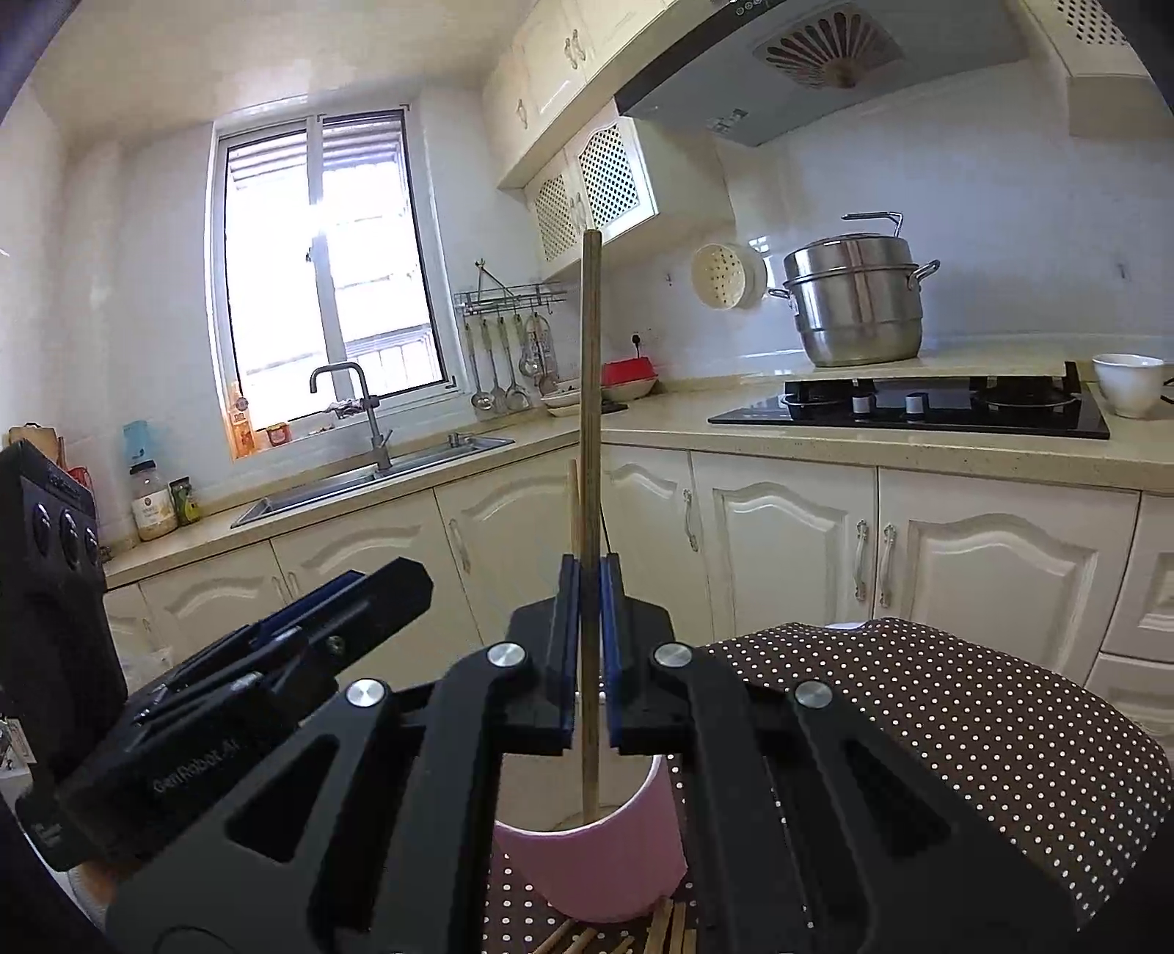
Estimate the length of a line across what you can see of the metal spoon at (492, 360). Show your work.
True span ~ 35.7 cm
Endpoints: (485, 319), (501, 413)
Span in pixels = sqrt((501 - 485)**2 + (413 - 319)**2) = 95 px
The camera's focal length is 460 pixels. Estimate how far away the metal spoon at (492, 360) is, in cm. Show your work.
Distance = focal length * true span / span in pixels = 460 * 35.7 / 95 = 172.9 cm
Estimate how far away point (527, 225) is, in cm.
165.0
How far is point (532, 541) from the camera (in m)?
1.176
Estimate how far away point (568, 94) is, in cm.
96.6
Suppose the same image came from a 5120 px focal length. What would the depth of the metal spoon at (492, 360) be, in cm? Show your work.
Distance = focal length * true span / span in pixels = 5120 * 35.7 / 95 = 1924.0 cm
